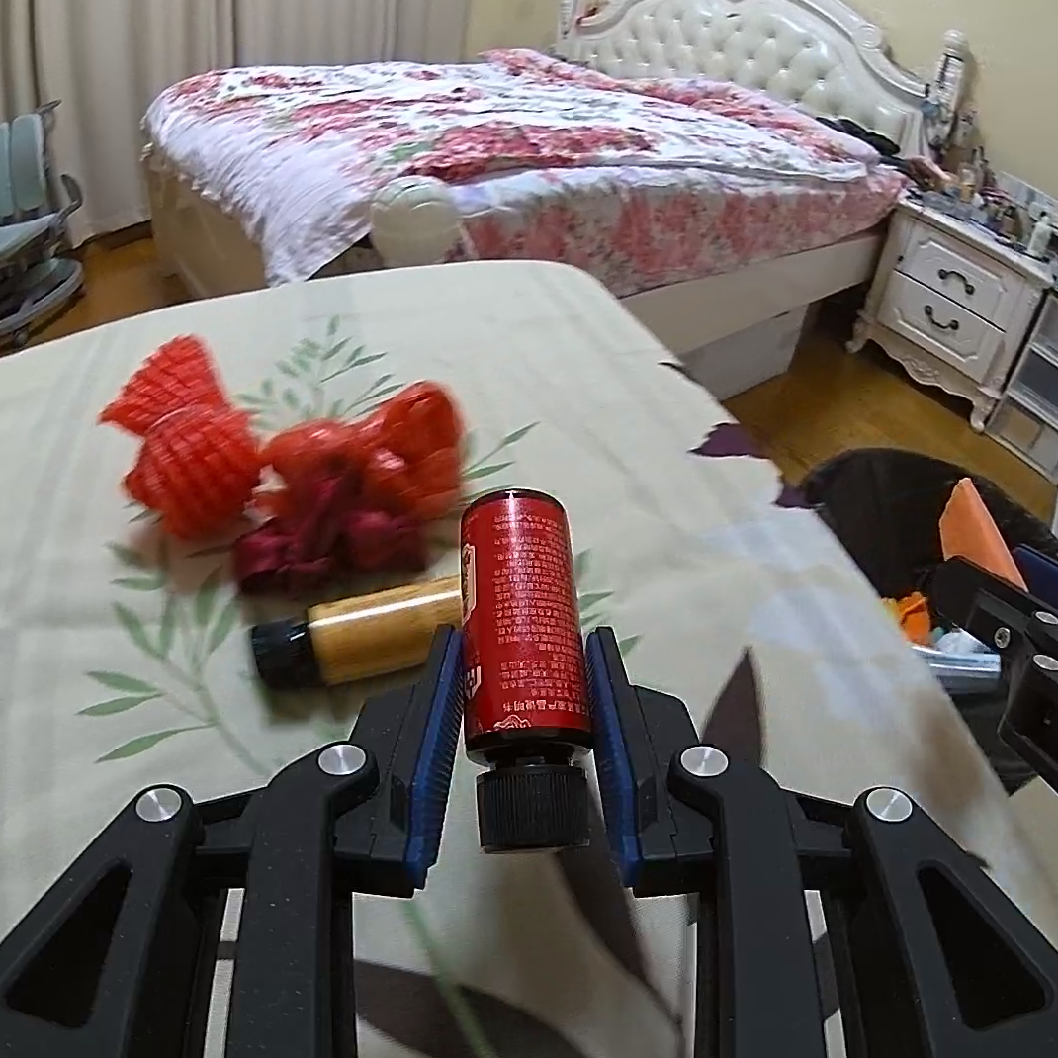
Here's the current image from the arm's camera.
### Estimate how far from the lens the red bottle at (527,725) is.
Its depth is about 9.6cm.

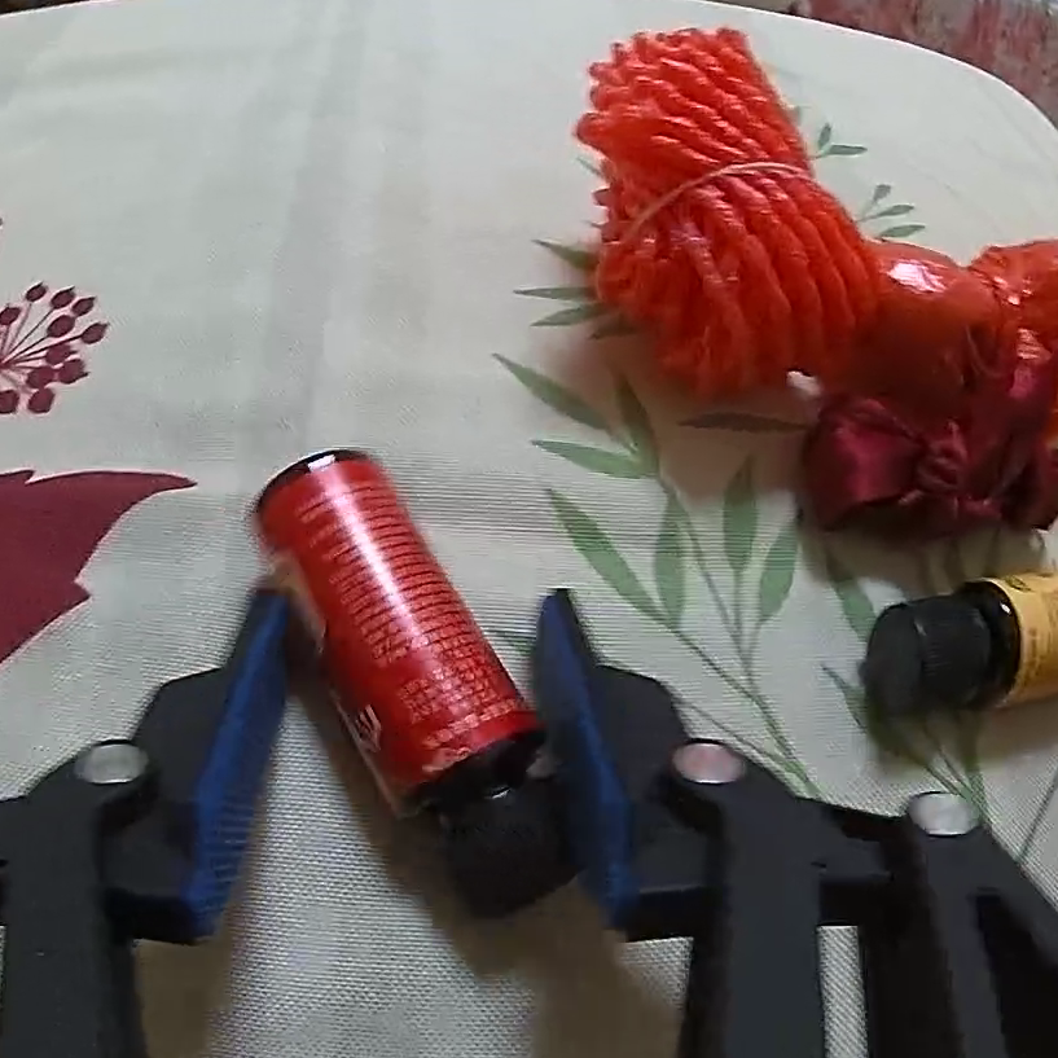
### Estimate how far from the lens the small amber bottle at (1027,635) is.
Its depth is about 9.9cm.

